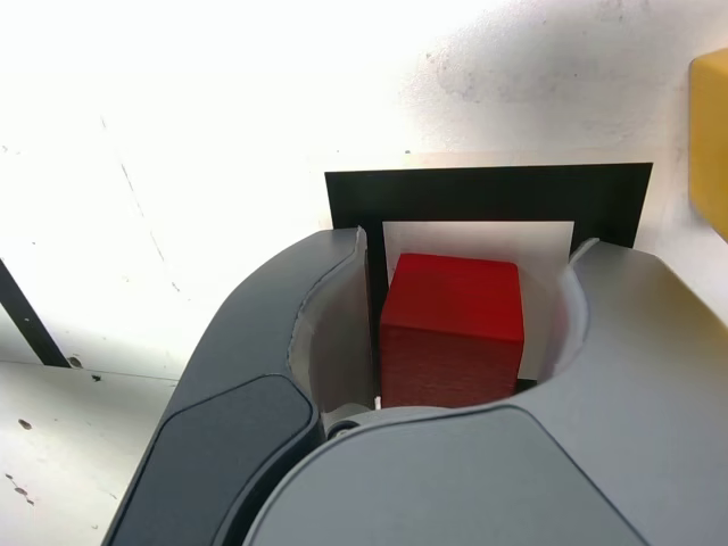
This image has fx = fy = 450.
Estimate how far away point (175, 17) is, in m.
0.131
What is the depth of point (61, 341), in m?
0.235
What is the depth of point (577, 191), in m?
0.132
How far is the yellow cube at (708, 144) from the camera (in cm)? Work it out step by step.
True size ≈ 4.0 cm
Opposite edges: (708, 55), (708, 220)
Apparent size = 220 − 55 = 165 px
Distance = focal length × true size / apparent size = 450 × 4.0 / 165 = 10.9 cm
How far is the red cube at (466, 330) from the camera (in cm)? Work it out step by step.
True size ≈ 4.0 cm
Opposite edges: (380, 330), (522, 330)
Apparent size = 522 − 380 = 142 px
Distance = focal length × true size / apparent size = 450 × 4.0 / 142 = 12.7 cm
